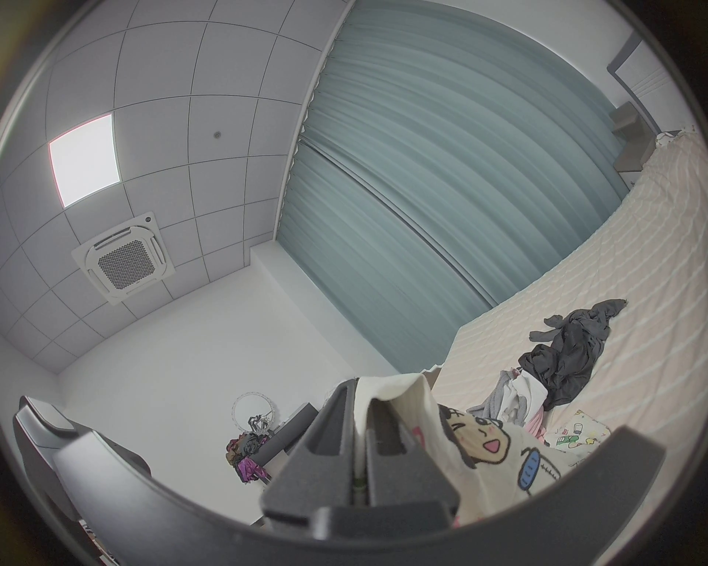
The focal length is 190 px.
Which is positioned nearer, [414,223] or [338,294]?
[414,223]

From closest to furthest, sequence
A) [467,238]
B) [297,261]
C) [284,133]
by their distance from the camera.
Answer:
1. [467,238]
2. [284,133]
3. [297,261]

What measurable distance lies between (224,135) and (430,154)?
1778 mm

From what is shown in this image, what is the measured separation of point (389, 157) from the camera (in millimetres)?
1353

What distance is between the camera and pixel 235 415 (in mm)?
1693

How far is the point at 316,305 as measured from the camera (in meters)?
2.574

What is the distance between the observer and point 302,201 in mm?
2212

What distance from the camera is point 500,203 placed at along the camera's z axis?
3.321 ft

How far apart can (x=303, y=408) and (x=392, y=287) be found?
1.589 metres

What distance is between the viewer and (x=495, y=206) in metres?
1.046

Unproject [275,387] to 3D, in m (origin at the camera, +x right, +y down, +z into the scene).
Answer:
(-0.965, 1.292, 2.077)

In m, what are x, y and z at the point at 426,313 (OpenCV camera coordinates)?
(0.707, 0.297, 1.775)

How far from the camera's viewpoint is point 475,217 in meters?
1.163

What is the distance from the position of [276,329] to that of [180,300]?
1521mm

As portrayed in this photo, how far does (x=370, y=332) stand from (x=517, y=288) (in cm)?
172.9

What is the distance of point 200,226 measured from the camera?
1.757 metres

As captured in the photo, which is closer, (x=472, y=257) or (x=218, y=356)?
(x=472, y=257)

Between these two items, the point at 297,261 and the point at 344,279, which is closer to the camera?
the point at 344,279

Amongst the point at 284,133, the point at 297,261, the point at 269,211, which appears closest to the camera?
the point at 284,133

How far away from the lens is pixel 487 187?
3.361 ft

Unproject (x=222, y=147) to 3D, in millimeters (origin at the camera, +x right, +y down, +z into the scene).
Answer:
(-1219, -1269, 1323)

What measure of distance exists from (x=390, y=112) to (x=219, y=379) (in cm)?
322.0

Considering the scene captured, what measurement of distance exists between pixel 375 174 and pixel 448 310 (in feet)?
4.415
